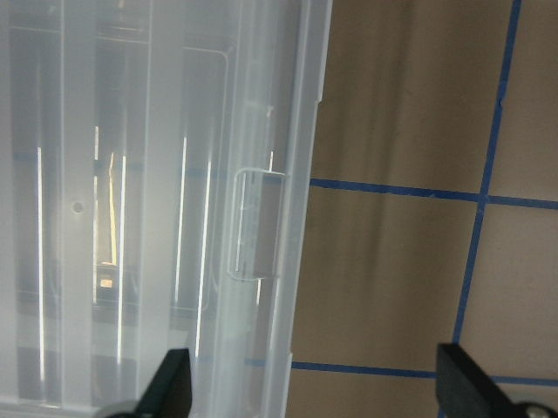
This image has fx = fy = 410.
Query: More than 40 cm between the camera and point [413, 299]? (Y/N)
Result: Y
Query: From the camera's point of view, which is nearer: point [538, 387] or point [486, 66]?
Result: point [486, 66]
Query: Is point [366, 91] farther from the camera than point [537, 391], or is it the other way around?
Result: point [537, 391]
Query: How far from the camera would you say point [477, 331] is, in cm? Roughly is fine. Digits only.
Result: 52
